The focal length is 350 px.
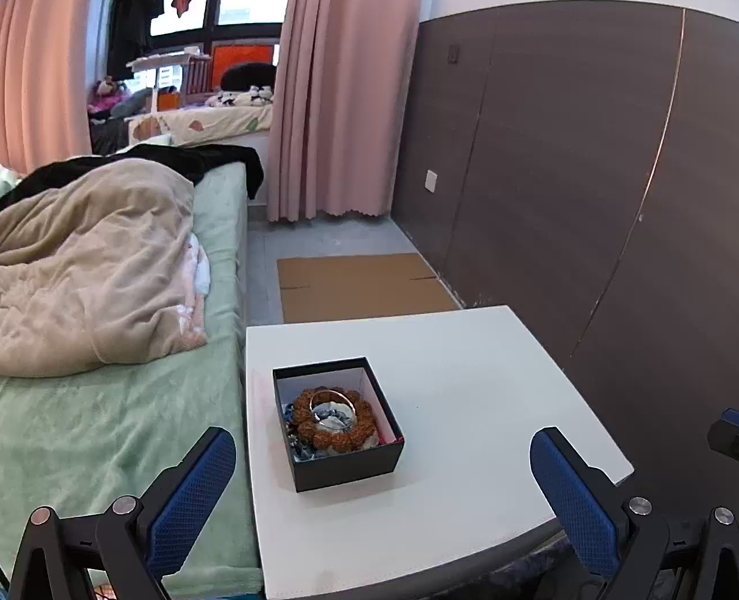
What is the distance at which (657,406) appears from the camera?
0.563m

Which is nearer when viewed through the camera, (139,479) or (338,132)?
(139,479)

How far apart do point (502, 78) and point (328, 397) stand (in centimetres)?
117.9

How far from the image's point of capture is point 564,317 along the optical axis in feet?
2.839

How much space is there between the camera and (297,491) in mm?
297

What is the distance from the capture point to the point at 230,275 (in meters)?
0.632

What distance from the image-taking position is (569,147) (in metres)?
0.776

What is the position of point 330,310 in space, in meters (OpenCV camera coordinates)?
(-0.143, 0.039, 1.285)

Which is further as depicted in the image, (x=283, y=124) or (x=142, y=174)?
(x=283, y=124)

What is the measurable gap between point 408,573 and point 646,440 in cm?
70.3

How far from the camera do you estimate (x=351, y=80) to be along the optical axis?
4.853 feet

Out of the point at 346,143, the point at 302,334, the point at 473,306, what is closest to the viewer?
the point at 302,334

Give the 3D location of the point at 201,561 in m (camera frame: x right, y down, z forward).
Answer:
(-0.153, 0.227, 0.221)

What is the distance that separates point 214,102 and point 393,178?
1.121m

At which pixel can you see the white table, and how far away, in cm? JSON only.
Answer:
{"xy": [481, 387], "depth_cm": 44.1}

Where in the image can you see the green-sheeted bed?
[63,432]

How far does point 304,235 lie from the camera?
1777mm

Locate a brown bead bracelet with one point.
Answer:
(330,420)

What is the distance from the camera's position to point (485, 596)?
0.503m

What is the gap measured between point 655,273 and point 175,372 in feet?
2.966

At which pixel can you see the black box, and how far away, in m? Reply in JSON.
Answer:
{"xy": [344, 464], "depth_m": 0.291}
